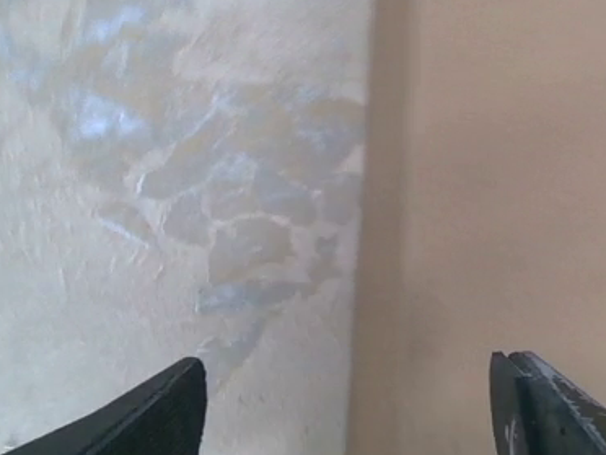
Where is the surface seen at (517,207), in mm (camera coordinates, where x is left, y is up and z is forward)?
(-62, 6, 197)

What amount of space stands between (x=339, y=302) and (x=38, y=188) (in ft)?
0.338

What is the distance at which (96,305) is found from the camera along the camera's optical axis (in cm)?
23.0

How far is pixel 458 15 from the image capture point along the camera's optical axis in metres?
0.207

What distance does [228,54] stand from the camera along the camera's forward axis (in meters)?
0.251

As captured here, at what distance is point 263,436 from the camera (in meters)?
0.227

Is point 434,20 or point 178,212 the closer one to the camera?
point 434,20

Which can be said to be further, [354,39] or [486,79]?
[354,39]

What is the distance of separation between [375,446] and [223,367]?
0.056 metres

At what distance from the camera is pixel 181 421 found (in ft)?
0.426

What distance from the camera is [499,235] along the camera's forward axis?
0.196 metres

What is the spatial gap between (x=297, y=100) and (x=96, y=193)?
0.242 feet

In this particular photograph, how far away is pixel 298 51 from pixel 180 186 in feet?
0.212

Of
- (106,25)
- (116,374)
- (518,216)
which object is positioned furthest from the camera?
(106,25)

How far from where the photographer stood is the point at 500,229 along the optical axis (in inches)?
7.71

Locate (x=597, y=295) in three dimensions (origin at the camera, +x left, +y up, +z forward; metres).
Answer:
(-0.085, -0.020, 0.193)

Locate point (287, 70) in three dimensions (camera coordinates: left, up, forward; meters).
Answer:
(0.004, 0.055, 0.252)

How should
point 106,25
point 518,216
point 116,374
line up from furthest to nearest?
point 106,25 > point 116,374 > point 518,216

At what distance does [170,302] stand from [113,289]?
0.018 m

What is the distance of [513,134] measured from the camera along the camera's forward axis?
0.201 metres

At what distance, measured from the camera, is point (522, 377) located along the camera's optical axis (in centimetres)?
12.4

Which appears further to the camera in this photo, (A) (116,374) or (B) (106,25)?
(B) (106,25)

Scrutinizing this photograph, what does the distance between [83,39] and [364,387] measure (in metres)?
0.149
